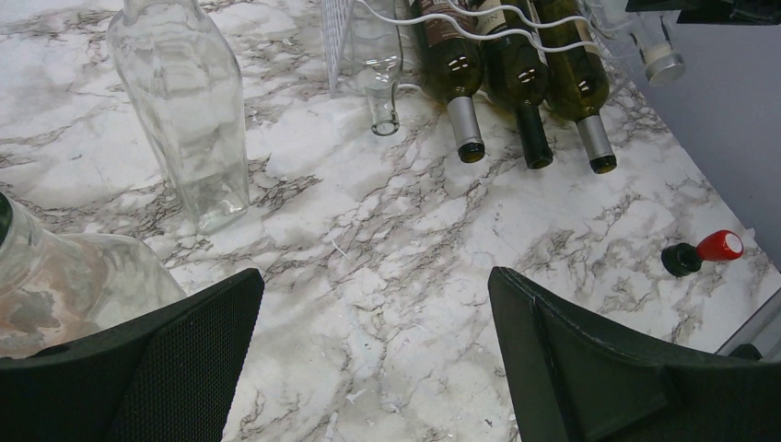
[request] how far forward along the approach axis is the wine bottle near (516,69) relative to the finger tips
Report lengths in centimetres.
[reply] ~35.7 centimetres
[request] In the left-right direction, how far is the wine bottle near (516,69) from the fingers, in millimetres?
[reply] Right: 153 millimetres
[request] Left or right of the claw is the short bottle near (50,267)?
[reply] Left
